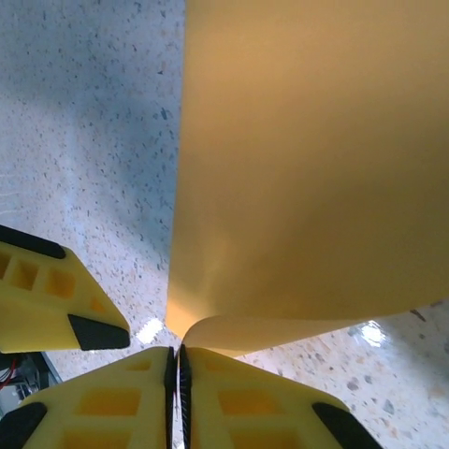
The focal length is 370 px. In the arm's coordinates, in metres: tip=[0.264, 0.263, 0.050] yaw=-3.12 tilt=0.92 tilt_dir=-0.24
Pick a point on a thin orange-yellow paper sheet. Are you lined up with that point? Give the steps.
Thin orange-yellow paper sheet: pixel (323, 210)
Going straight down, the gripper lands at: (276, 316)
Error right in the image: about 0.013 m
Error up in the image: about 0.038 m
Image right, in the arm's axes = (cos(yaw), sin(yaw)) = (cos(-3.12), sin(-3.12)) = (-1.000, -0.022)
Image up, in the arm's axes = (-sin(yaw), cos(yaw)) = (0.022, -1.000)
Move = error right * image right + error up * image up = 0.013 * (-1.000, -0.022) + 0.038 * (0.022, -1.000) = (-0.012, -0.038) m
New position = tip + move = (0.264, 0.263) + (-0.012, -0.038) = (0.252, 0.225) m
Length of the move = sqrt((-0.012)^2 + (-0.038)^2) = 0.040 m
Lined up (within 0.02 m)? 0.040 >= 0.02, so no
